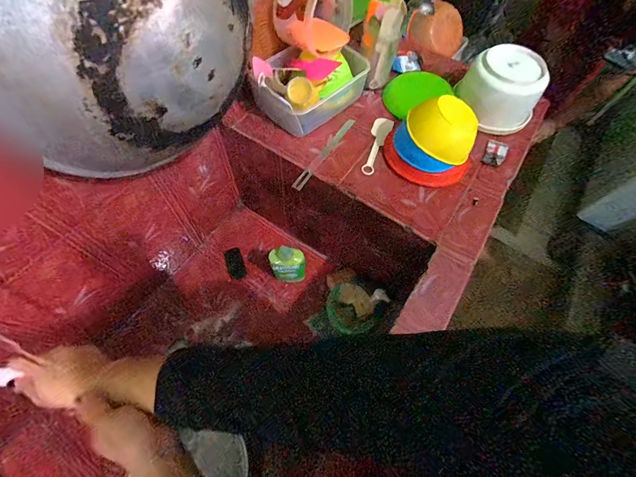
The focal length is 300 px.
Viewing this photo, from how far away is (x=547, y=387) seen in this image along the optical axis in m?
0.44

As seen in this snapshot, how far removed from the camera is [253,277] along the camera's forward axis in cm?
100.0

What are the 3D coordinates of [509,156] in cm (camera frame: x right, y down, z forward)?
(47.2, -20.1, 74.7)

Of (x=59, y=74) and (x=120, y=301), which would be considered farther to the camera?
(x=120, y=301)

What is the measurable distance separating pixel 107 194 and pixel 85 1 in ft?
1.39

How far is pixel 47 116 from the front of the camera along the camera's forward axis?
1.227 ft

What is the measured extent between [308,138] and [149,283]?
594 millimetres

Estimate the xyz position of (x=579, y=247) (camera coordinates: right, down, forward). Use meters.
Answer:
(0.331, 0.012, 0.384)

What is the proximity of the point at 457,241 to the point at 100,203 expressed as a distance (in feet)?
2.52

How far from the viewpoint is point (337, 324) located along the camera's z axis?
884mm

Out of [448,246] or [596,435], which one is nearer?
[596,435]

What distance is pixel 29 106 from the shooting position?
0.36 meters

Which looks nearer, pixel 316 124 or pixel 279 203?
pixel 316 124

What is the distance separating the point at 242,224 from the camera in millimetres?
1024

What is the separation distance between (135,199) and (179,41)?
0.44m

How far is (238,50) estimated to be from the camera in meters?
0.49

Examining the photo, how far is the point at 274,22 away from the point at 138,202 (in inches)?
20.85

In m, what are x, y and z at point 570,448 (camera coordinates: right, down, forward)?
(0.346, 0.288, 0.416)

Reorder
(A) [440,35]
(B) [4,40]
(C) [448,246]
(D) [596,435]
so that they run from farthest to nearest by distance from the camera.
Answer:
(A) [440,35]
(C) [448,246]
(D) [596,435]
(B) [4,40]

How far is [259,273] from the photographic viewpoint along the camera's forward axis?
3.304ft

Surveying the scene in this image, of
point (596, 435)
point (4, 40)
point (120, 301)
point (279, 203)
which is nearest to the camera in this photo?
point (4, 40)

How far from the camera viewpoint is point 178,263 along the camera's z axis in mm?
909

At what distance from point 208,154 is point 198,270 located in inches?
14.24
